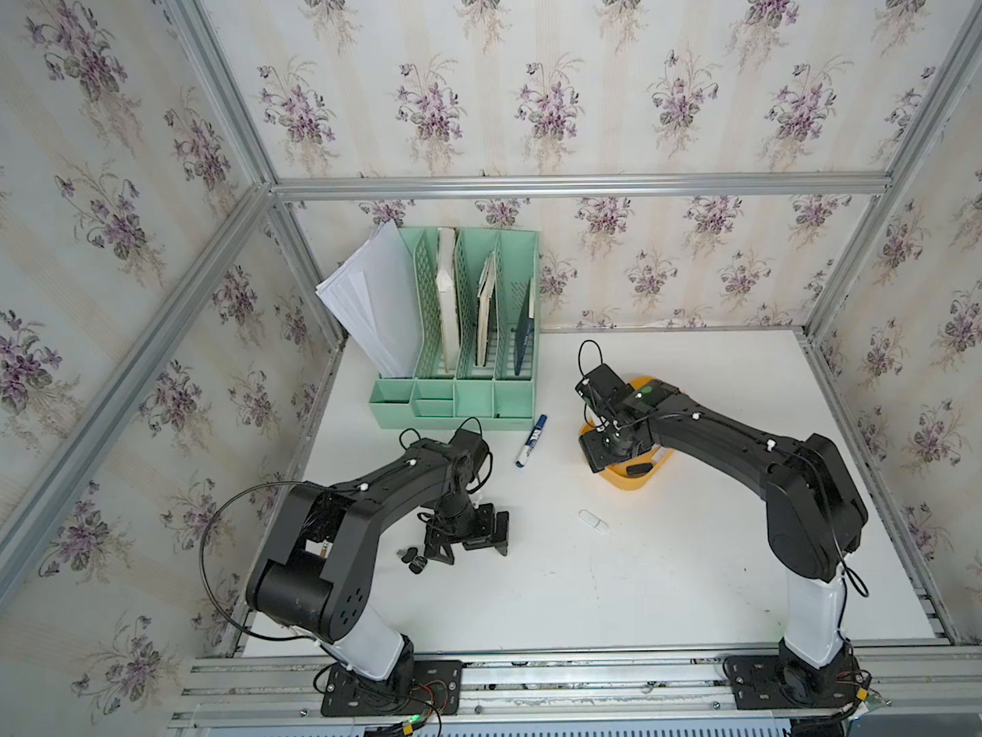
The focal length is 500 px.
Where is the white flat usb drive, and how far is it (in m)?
(648, 521), 0.923 m
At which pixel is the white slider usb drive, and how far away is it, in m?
(555, 574), 0.859 m
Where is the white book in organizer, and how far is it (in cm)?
(448, 276), 94.5 cm
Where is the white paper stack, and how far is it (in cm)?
(375, 294), 97.1 cm
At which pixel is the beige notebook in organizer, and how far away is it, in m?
(488, 279), 1.030 m
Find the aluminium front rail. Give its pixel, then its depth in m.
(949, 680), 0.769 m
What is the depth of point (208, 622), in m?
0.81
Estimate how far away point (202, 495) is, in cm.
80.5
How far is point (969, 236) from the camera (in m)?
0.83
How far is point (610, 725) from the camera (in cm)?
72.4
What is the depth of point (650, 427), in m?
0.65
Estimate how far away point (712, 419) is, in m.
0.61
